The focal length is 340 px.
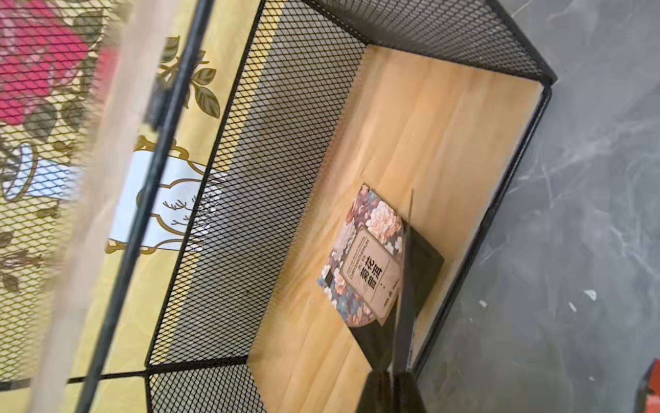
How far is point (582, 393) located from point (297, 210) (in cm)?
22.6

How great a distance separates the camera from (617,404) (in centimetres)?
12.2

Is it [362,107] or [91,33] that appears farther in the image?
[91,33]

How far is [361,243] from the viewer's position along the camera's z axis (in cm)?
22.5

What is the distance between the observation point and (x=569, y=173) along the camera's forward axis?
147 mm

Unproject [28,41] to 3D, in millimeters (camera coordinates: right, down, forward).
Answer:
(-289, -152, 383)

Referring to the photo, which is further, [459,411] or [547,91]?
[459,411]

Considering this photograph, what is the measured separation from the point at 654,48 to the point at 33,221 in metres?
0.550

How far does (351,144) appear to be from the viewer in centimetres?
25.9

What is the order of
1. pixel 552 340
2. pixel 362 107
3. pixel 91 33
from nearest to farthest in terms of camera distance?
pixel 552 340 → pixel 362 107 → pixel 91 33

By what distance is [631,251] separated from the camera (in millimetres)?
124

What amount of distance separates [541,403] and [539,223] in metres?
0.077

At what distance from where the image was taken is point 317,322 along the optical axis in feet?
0.852

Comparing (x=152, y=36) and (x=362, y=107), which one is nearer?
(x=152, y=36)

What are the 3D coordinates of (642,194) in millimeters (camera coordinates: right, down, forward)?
(130, -4, 123)

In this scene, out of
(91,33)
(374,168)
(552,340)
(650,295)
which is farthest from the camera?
(91,33)

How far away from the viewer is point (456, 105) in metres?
0.184

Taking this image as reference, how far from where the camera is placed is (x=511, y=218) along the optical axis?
6.55 inches

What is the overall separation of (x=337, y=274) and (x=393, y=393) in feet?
0.527

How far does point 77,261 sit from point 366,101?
0.682 feet

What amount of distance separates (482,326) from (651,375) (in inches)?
2.79

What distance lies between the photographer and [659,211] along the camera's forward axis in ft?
0.388

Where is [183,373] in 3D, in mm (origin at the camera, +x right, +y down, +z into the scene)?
(-117, 128, 309)
